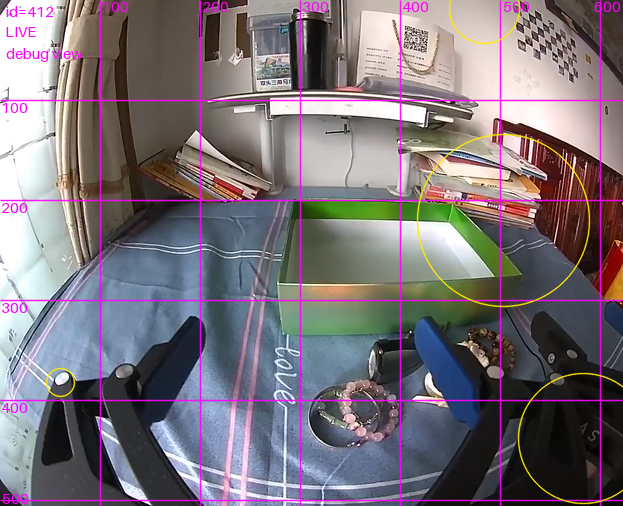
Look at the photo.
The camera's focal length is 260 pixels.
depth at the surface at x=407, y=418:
17.9 cm.
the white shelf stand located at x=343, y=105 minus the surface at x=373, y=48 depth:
-7.0 cm.
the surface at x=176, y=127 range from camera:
59.3 cm.
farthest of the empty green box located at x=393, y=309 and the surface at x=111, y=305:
The surface at x=111, y=305.
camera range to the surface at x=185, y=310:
28.9 cm.
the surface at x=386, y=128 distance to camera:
60.4 cm.
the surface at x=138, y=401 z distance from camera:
5.7 cm.
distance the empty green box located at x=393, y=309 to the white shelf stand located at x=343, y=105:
29.2 cm.
